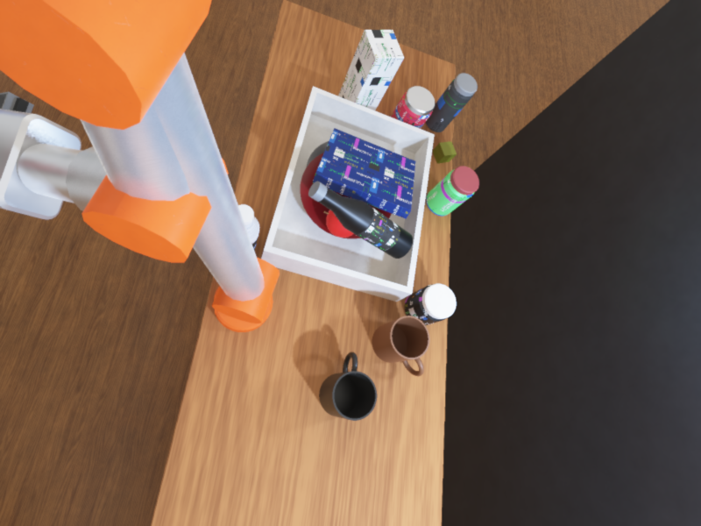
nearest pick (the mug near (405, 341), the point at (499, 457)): The mug near (405, 341)
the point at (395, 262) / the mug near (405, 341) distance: 0.174 m
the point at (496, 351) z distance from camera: 1.229 m
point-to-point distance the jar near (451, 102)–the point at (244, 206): 0.587 m
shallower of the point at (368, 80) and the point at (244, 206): The point at (244, 206)
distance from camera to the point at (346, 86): 0.891 m
